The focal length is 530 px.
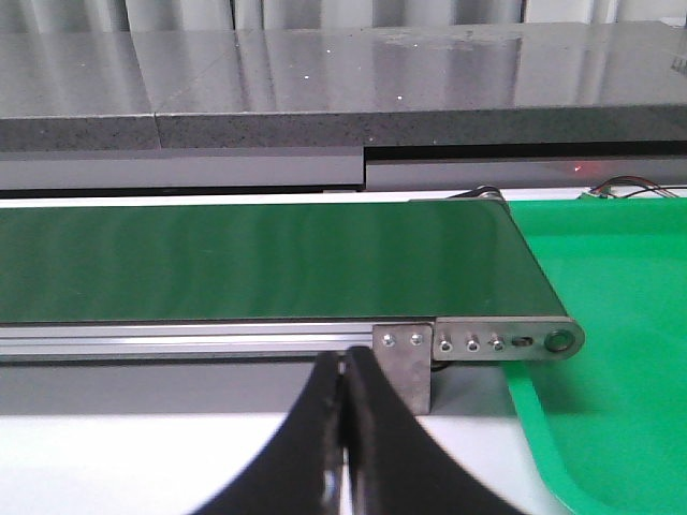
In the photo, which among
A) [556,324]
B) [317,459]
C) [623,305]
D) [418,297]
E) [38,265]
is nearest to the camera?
[317,459]

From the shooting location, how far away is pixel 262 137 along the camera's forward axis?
56.7 centimetres

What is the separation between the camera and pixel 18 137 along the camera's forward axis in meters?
0.57

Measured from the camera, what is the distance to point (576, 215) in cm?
49.3

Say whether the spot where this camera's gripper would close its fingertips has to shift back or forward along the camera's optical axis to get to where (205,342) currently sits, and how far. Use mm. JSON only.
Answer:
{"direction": "forward", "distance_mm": 184}

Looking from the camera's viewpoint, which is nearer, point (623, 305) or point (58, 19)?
point (623, 305)

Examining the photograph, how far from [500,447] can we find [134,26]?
1.15 metres

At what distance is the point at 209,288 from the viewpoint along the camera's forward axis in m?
0.33

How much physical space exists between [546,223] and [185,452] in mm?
368

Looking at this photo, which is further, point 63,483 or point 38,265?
point 38,265

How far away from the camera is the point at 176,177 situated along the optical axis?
608 millimetres

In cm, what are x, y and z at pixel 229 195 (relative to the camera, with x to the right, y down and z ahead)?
(-12.9, -5.7, 61.6)

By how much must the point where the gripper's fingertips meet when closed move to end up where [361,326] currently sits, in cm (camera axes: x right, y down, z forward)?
(0.9, 1.4, 18.0)

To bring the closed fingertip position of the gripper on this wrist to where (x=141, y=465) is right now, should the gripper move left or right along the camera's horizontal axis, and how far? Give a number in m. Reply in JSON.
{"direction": "left", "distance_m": 0.115}

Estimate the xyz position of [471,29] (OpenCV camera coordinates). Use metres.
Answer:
(0.239, -0.392, 0.967)

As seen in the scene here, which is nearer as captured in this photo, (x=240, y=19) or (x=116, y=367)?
(x=116, y=367)

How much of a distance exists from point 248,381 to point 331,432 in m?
0.29

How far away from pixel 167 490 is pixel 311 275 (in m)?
0.14

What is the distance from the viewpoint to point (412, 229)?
1.260 ft

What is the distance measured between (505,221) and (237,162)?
1.058ft

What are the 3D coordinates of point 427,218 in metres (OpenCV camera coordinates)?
(0.066, -0.020, 0.396)

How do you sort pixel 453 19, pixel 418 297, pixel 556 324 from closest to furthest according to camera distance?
pixel 556 324 < pixel 418 297 < pixel 453 19

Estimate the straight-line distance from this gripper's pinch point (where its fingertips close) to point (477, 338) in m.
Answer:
0.19

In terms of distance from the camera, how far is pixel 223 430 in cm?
31.9

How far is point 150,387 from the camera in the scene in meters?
0.35

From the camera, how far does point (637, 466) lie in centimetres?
28.6

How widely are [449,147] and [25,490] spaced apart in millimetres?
490
